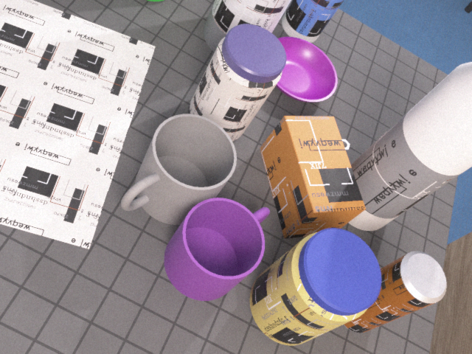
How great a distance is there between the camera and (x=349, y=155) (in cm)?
75.1

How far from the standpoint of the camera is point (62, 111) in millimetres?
623

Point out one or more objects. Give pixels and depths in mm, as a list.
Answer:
- mug (214, 248): 607 mm
- jar (316, 287): 480 mm

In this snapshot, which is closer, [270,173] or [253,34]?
[253,34]

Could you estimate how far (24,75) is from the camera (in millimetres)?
628

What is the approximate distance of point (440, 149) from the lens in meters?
0.545

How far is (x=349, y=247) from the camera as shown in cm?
51.3

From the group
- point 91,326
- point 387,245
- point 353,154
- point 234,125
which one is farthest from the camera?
point 353,154

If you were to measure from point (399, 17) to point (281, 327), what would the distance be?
69.25 inches

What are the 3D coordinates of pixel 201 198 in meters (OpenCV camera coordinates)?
(-0.035, 0.022, 0.556)

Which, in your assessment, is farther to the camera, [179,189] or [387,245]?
[387,245]

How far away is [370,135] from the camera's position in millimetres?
783

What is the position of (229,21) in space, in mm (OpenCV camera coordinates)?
(-8, -201, 700)

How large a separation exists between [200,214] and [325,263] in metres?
0.150

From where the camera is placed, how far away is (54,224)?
55.9 cm

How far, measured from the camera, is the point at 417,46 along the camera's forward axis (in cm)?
198.6

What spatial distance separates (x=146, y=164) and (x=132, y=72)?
17.5 centimetres

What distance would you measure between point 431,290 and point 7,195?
0.432 m
